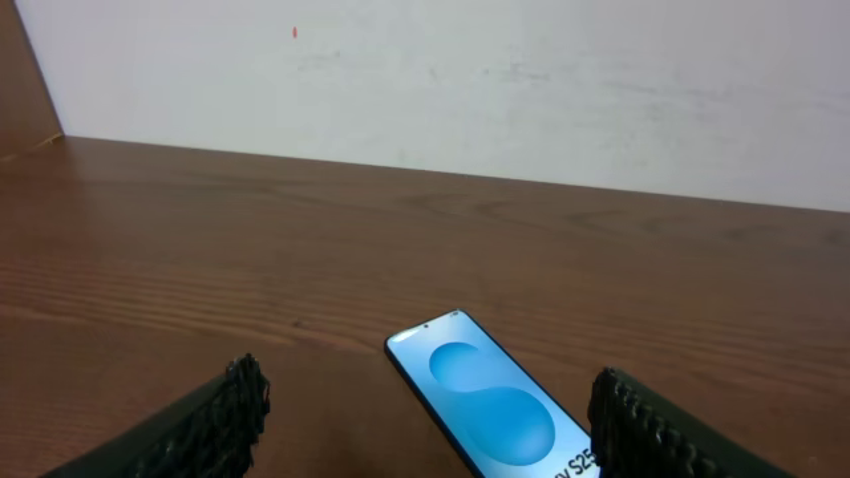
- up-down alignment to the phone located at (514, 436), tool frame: 14.9cm down
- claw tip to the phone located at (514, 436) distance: 19.3cm
